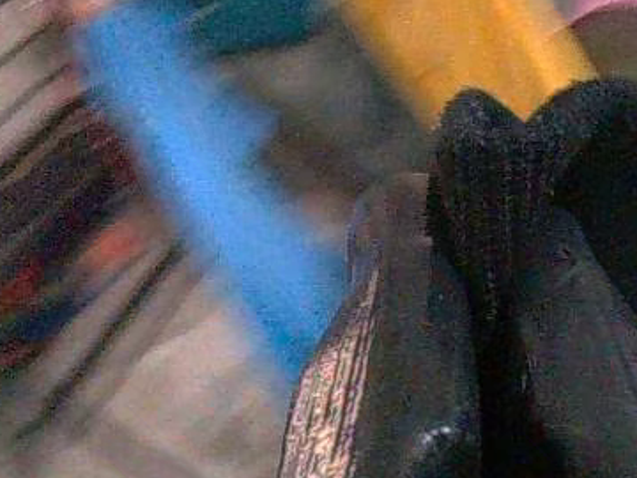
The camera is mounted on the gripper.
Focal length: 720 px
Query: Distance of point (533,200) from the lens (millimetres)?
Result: 66 millimetres.
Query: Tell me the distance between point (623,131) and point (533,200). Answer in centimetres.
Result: 2.6 centimetres.
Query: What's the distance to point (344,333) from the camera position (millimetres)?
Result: 64 millimetres.
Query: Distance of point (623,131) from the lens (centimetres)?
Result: 8.3 centimetres.
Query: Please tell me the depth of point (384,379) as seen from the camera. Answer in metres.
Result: 0.057 metres.
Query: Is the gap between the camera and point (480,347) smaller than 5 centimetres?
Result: No.
